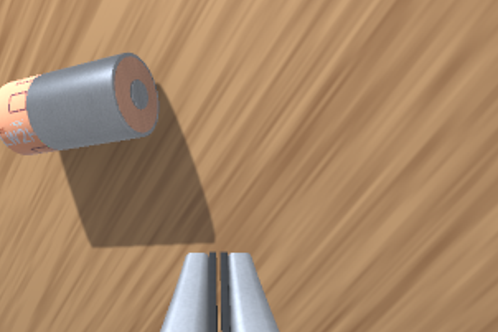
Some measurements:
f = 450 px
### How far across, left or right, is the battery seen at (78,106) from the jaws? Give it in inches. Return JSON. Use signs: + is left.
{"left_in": 2}

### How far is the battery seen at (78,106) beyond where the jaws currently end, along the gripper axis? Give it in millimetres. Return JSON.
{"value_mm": 72}

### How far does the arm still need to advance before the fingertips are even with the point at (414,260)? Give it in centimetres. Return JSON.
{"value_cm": 4}

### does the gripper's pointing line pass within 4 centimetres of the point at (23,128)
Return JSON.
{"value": false}

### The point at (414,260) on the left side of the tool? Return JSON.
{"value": false}

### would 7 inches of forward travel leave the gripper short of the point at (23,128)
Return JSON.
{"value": false}

